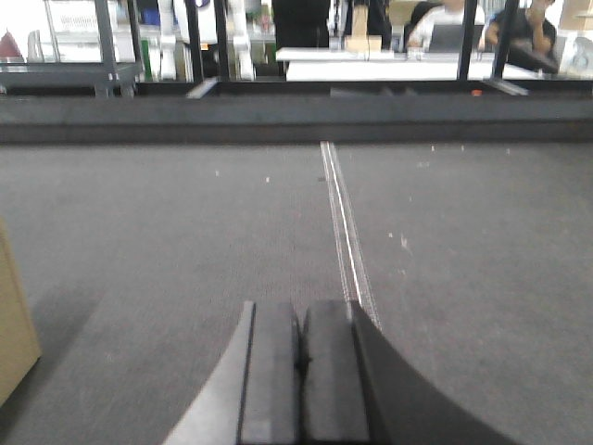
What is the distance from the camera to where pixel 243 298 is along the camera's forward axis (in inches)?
17.75

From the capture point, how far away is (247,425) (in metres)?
0.074

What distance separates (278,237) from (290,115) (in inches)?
16.04

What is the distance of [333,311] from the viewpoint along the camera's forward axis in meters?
0.107

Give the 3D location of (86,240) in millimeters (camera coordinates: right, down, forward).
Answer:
(-254, 40, 560)

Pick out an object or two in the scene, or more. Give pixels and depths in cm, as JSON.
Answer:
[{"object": "conveyor", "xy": [186, 223], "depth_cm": 60.0}, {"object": "cardboard box", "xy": [14, 335], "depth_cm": 34.9}]

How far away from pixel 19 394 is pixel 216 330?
151 millimetres

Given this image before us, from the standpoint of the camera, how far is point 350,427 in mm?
75

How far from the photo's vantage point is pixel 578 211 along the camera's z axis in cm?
61.6

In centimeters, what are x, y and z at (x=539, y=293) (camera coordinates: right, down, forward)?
(23.9, 8.4, 45.2)

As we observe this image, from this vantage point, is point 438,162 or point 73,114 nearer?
point 438,162

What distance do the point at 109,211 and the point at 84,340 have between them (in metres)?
0.276

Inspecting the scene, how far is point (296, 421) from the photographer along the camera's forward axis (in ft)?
0.250

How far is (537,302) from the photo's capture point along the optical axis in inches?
17.25

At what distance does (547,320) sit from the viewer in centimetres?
41.4

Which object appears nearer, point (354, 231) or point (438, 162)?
point (354, 231)

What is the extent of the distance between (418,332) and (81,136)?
0.766 m

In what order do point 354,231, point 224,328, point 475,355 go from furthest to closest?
point 354,231
point 224,328
point 475,355
